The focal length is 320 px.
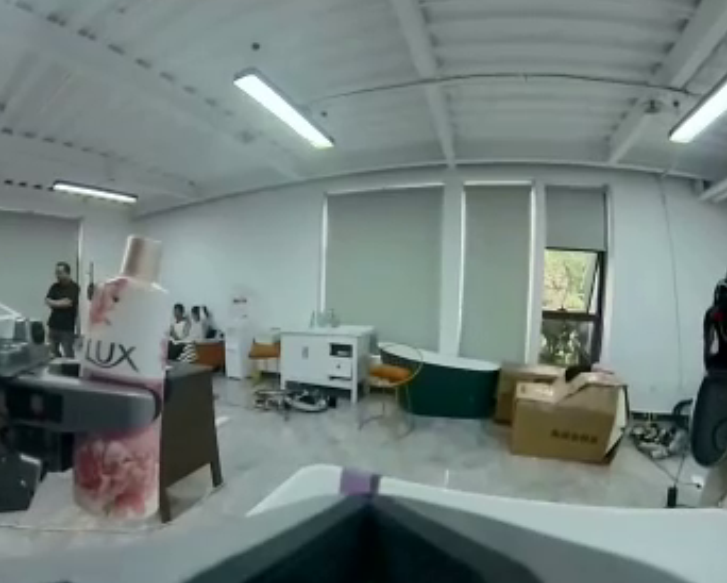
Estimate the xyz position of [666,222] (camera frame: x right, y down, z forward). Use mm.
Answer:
(3333, -901, 2736)

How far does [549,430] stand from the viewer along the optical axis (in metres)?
2.01

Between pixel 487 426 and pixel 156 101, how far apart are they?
12.966 ft

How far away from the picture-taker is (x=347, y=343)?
3436mm

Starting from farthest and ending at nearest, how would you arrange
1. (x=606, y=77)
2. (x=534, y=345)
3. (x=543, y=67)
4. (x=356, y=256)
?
(x=356, y=256) → (x=534, y=345) → (x=543, y=67) → (x=606, y=77)

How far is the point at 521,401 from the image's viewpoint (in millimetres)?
2149

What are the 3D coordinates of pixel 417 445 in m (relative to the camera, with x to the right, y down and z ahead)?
(0.428, 1.227, 2.337)

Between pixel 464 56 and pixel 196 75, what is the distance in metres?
2.01

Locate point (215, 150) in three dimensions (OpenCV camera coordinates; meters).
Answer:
(-1.733, -1.693, 3.560)

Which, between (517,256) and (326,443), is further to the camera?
(517,256)

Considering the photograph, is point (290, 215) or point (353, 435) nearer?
point (353, 435)

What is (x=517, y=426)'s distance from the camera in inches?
83.87

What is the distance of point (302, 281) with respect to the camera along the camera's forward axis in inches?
166.16

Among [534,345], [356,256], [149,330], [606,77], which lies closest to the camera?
[149,330]

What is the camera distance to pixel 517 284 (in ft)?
11.18

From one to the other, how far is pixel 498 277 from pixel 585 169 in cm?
162.2

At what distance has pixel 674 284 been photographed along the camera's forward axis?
2.66 meters

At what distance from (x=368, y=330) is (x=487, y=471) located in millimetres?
2147

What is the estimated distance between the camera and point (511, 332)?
3.42 metres

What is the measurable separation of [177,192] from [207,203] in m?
0.51

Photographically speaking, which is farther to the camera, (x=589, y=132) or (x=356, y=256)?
(x=356, y=256)

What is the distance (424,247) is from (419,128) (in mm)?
1316

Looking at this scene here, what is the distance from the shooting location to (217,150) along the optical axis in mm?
3556
